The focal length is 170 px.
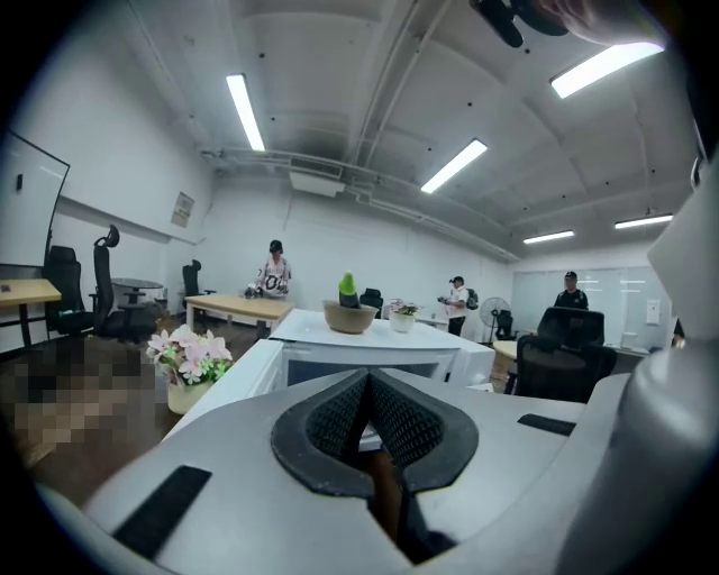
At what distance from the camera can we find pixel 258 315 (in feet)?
4.60

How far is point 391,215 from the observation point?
3.71m

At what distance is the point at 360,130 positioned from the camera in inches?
79.76

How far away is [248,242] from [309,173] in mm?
1809

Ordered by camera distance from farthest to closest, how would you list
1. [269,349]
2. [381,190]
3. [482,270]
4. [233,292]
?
[482,270] > [381,190] > [233,292] > [269,349]

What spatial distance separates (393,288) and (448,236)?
2090 mm

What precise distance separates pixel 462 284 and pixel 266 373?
3501mm

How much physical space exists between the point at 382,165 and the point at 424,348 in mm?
3786

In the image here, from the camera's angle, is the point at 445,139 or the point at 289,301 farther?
the point at 289,301

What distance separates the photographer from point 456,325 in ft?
9.55

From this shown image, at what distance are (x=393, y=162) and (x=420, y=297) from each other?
297.3cm

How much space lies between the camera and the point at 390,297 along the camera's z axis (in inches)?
145.97

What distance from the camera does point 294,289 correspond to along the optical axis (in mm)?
3269

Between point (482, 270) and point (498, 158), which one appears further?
point (482, 270)

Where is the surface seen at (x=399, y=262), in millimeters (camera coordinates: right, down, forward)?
(823, -573, 3756)

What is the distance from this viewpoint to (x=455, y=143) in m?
2.10

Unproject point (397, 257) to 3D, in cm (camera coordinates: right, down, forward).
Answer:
(77.1, -67.4, 374.5)

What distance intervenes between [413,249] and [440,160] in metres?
1.98

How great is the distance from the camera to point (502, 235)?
442.8 centimetres

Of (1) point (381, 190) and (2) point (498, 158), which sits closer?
(2) point (498, 158)

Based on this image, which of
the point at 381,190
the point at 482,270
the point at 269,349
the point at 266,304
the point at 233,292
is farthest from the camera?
the point at 482,270

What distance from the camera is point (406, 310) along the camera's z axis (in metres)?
0.40

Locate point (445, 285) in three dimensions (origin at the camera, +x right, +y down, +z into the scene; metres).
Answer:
(2.074, -0.045, 4.025)
